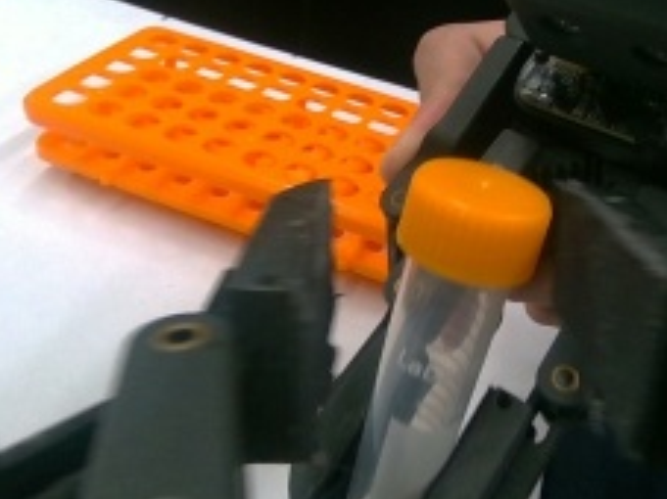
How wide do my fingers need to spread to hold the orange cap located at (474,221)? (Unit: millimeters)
20 millimeters
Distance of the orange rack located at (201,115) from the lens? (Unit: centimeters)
35.0 centimeters
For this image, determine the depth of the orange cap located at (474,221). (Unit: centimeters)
9.0 centimeters
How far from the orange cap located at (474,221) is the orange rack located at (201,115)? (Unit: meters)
0.289 meters
